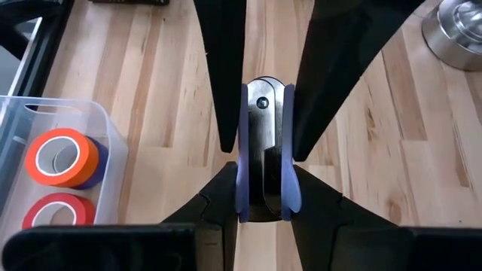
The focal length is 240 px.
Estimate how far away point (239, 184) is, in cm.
8.6
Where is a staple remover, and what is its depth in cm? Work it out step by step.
Position in the image: (263, 150)
Endpoints: (260, 77), (269, 221)
Size in the image = √((269 - 260)² + (221 - 77)²) = 144 px
Physical size ≈ 5.7 cm
Distance = focal length · physical size / size in the image = 240 · 5.7 / 144 = 9.5 cm
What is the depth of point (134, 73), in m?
0.354
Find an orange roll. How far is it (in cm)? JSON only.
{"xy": [65, 156], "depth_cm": 26.5}
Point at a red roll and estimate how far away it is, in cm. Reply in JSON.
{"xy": [54, 208], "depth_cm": 26.5}
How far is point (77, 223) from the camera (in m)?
0.255
